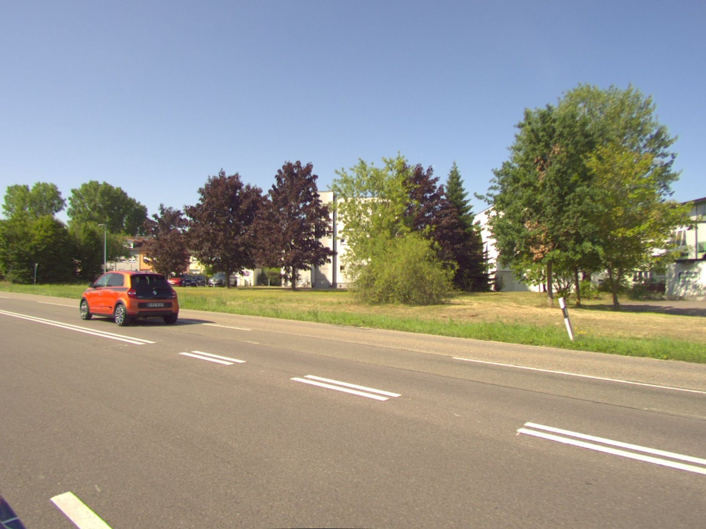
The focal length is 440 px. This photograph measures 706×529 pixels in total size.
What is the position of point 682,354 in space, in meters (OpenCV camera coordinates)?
(6.23, 1.66, 8.79)

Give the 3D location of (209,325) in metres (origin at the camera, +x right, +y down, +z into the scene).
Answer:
(-3.92, 1.62, 11.75)

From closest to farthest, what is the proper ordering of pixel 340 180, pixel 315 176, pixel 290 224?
pixel 340 180 → pixel 290 224 → pixel 315 176

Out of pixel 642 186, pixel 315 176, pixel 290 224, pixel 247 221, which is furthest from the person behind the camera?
pixel 247 221

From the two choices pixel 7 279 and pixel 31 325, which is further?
pixel 7 279

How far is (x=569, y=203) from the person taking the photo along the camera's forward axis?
724 inches

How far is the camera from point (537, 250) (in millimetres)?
18224

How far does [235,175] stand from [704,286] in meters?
41.0

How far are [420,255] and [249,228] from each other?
22.3 m

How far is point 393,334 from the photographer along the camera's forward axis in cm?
1173

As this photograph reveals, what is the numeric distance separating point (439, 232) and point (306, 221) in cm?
1089

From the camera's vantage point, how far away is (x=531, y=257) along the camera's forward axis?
69.8ft

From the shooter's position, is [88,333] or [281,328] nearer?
[88,333]

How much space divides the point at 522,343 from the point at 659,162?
16.2 meters

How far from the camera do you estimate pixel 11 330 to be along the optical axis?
34.9ft

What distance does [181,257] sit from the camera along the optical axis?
155ft

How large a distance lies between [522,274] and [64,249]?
2341 inches

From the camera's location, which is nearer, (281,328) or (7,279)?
(281,328)

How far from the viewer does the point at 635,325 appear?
13.6m

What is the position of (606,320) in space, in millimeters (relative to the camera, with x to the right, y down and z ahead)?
(7987, 1709, 14496)

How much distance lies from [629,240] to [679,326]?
11.3 m

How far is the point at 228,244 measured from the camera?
3755 cm

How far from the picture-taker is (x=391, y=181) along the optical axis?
94.0 ft
